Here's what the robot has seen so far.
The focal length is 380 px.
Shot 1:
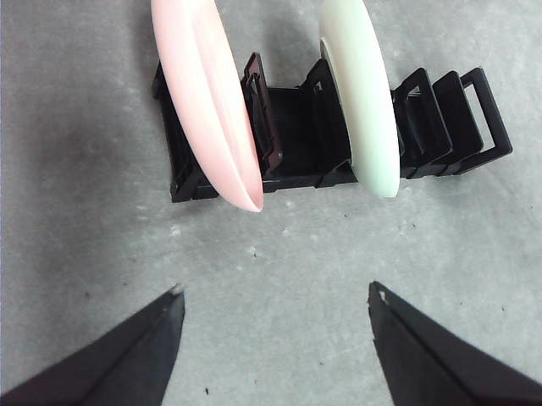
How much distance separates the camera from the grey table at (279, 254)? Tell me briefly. Looks like 15.1 inches.
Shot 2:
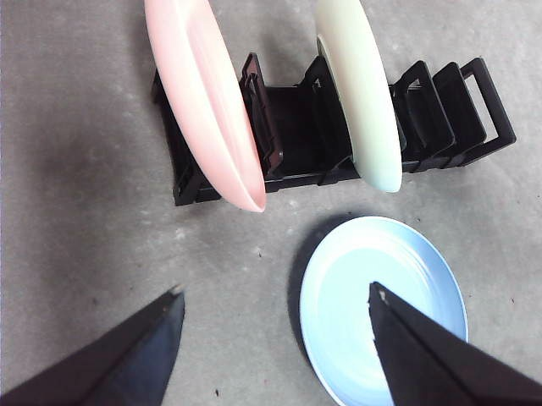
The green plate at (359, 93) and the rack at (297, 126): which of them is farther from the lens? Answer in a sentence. The rack is further.
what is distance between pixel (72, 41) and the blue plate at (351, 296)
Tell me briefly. About 14.5 inches apart.
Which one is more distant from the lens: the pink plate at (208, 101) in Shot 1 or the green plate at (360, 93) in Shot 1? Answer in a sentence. The green plate is further.
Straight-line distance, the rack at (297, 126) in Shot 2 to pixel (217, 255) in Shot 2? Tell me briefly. Around 6.7 inches, point to point.
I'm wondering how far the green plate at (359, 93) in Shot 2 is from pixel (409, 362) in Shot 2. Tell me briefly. About 9.1 inches apart.
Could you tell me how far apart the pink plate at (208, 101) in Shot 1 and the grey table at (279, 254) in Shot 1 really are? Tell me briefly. 8.0 inches or so.
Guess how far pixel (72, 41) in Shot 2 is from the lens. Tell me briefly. Roughly 14.3 inches from the viewpoint.
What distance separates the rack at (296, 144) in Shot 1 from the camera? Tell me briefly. Approximately 16.4 inches.
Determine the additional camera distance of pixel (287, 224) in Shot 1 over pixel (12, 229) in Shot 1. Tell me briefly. Roughly 4.1 inches farther from the camera.
